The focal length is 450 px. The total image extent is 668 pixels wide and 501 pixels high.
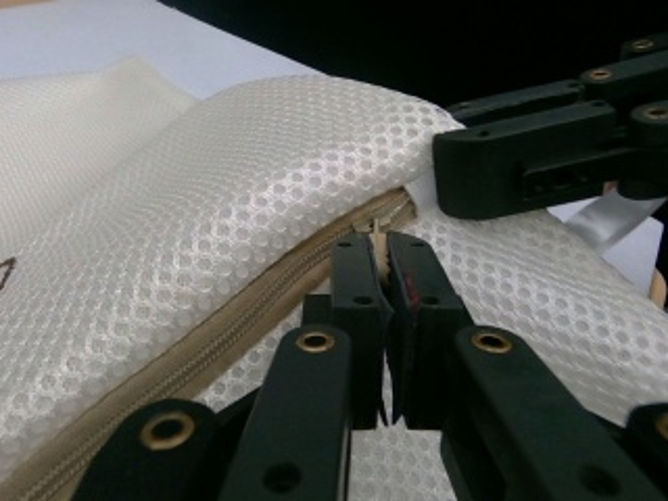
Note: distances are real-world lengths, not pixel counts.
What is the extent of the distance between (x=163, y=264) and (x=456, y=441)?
86 mm

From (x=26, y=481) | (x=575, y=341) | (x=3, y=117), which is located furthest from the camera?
(x=3, y=117)

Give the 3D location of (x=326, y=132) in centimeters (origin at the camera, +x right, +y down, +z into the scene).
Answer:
(-0.2, -3.6, 13.7)

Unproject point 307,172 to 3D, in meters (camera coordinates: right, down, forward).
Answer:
(-0.007, -0.021, 0.120)

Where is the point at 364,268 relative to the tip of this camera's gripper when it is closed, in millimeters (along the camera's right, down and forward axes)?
(-3, -4, -21)

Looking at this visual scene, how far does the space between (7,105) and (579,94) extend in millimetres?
301

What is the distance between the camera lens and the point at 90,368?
0.312 feet

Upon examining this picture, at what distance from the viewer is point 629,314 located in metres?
0.108

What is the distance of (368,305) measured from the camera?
0.257ft

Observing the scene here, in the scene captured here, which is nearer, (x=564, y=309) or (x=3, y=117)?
(x=564, y=309)

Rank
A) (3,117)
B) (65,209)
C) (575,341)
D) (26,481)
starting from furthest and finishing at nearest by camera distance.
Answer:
(3,117) > (65,209) > (575,341) > (26,481)

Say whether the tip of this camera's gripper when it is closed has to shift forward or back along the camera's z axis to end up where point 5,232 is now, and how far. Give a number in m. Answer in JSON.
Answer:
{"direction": "forward", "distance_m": 0.087}

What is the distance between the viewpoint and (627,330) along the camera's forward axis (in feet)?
0.343

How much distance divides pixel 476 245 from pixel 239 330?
68 millimetres

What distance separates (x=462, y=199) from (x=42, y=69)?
0.329m

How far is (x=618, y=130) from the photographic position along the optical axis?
12.5cm

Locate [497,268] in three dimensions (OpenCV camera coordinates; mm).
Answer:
(44, 5, 121)

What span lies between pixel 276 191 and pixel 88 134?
203 mm

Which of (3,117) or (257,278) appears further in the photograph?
(3,117)

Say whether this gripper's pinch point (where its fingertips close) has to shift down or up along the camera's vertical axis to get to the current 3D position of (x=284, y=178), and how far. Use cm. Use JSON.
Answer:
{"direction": "up", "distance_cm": 2.6}

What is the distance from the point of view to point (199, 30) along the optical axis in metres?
0.406

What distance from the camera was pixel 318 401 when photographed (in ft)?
0.190

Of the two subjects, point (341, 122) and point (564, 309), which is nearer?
point (564, 309)

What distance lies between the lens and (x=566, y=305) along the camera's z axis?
4.41 inches

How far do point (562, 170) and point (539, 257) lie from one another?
2.4cm

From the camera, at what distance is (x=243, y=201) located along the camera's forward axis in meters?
0.121

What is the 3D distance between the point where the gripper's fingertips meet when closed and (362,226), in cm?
1.8
